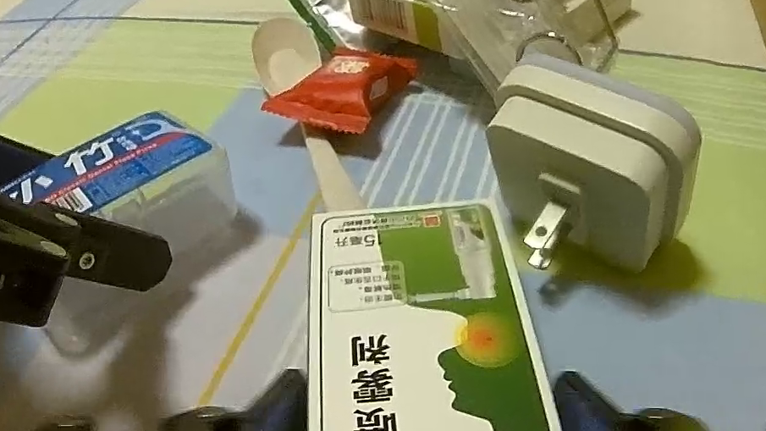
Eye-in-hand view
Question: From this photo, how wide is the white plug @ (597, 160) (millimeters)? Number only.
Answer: 62

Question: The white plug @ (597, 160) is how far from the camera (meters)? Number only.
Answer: 0.167

